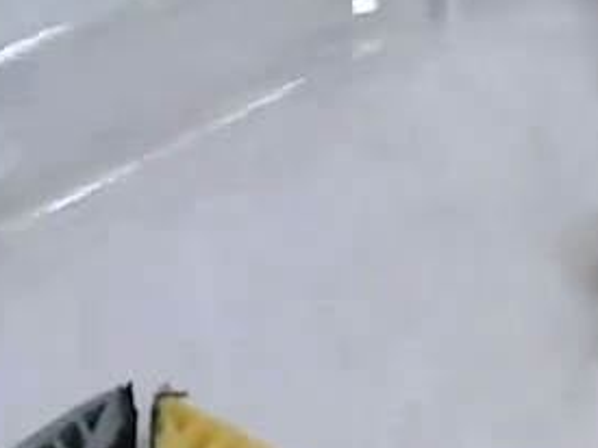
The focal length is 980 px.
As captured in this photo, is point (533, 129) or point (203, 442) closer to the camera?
point (203, 442)

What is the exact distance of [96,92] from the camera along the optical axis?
191 millimetres

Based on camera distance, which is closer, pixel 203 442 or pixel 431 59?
pixel 203 442

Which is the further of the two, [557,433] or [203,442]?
[557,433]

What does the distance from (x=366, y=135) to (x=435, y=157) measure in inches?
0.56

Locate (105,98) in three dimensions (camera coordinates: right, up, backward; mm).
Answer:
(-38, 25, -191)

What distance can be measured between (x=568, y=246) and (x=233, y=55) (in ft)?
0.250

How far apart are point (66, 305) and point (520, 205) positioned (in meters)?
0.093

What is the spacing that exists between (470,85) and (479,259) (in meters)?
0.034

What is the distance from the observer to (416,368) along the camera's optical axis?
20.3cm

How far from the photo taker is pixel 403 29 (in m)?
0.192

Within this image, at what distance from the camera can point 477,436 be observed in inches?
8.08

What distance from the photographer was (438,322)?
0.201 metres

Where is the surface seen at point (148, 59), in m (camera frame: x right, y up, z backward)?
(-0.029, 0.032, -0.191)

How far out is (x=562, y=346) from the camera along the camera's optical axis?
0.203 meters

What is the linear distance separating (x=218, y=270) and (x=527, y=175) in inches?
2.50

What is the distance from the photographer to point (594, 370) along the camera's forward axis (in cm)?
20.4

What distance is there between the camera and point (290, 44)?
0.192 meters

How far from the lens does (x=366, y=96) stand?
0.194 meters

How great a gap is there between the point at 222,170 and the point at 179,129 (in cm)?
1.2

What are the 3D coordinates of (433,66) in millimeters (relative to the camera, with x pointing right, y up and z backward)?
(26, 30, -194)
